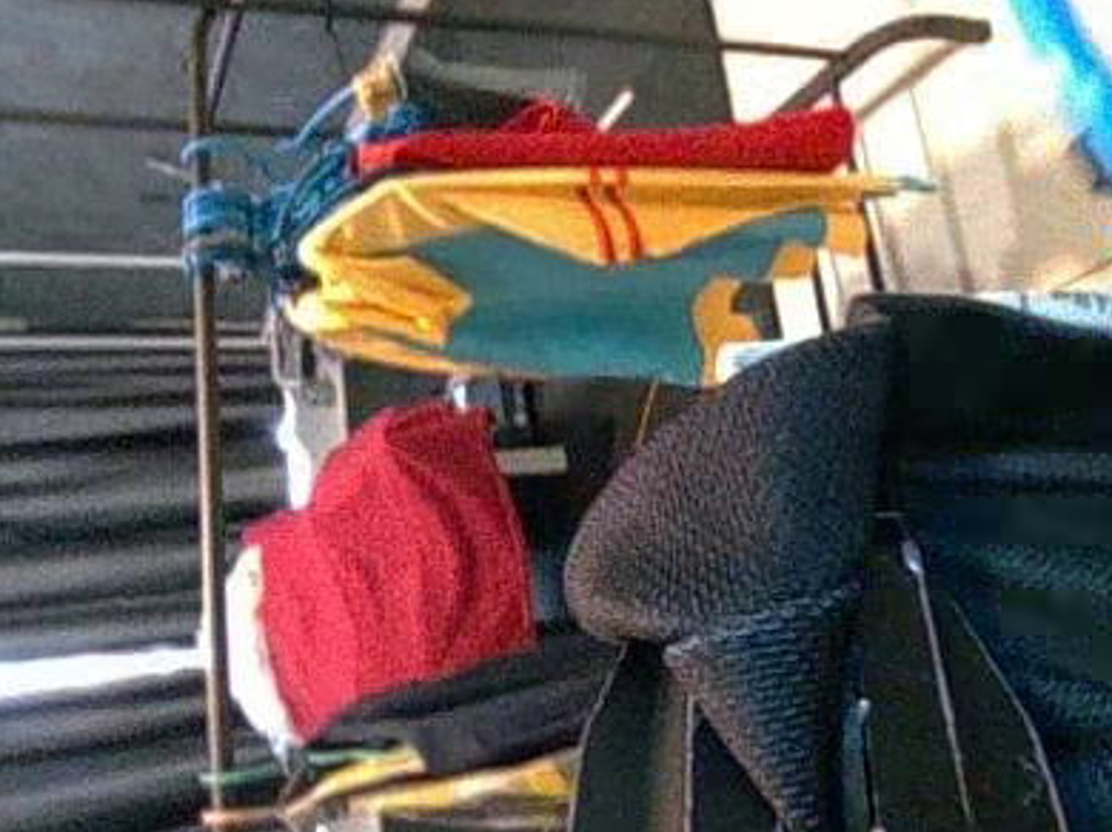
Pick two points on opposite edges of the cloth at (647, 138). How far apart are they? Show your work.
Physical span ~ 39.5 cm
Edges: (394, 141), (850, 136)
Span in pixels = sqrt((850 - 394)**2 + (141 - 136)**2) = 456 px
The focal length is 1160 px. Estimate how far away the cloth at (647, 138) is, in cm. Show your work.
Distance = focal length * physical span / span in pixels = 1160 * 39.5 / 456 = 100.5 cm
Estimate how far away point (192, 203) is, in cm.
95.1
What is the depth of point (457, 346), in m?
1.062
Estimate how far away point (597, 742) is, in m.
0.080
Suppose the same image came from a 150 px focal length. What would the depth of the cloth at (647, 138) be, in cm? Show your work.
Distance = focal length * physical span / span in pixels = 150 * 39.5 / 456 = 13.0 cm
